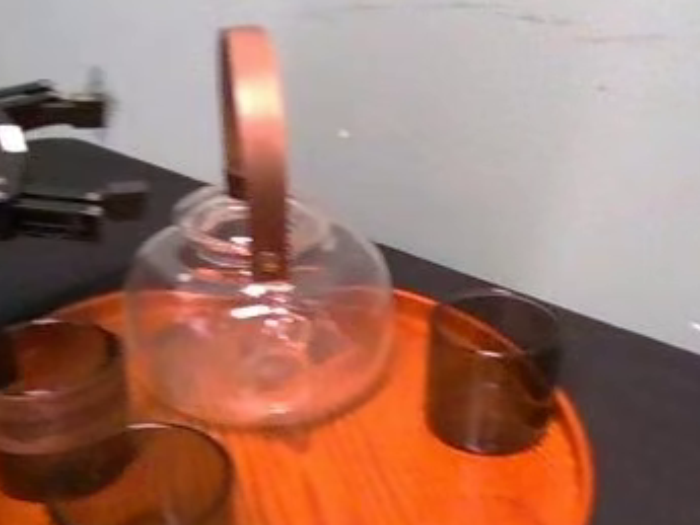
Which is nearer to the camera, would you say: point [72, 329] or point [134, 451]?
In the depth comparison of point [72, 329] and point [134, 451], the closer one is point [134, 451].
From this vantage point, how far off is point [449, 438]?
From the viewpoint of this photo, point [449, 438] is 38.5 centimeters away.
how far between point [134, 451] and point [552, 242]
Measured point to point, point [134, 451] and point [552, 242] are 32.5 centimeters apart.
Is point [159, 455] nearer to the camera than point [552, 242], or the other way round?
In this photo, of point [552, 242] and point [159, 455], the one closer to the camera is point [159, 455].
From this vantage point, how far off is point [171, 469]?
The depth at point [171, 469] is 30.9 centimeters.
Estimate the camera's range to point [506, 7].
Seen from the camera, point [506, 7] lies at a depth of 51.7 centimeters.
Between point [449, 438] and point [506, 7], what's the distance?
The distance of point [449, 438] from point [506, 7] is about 28.2 centimeters.
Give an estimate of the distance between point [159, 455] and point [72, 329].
The estimated distance from point [72, 329] to point [159, 455] is 10.7 centimeters.
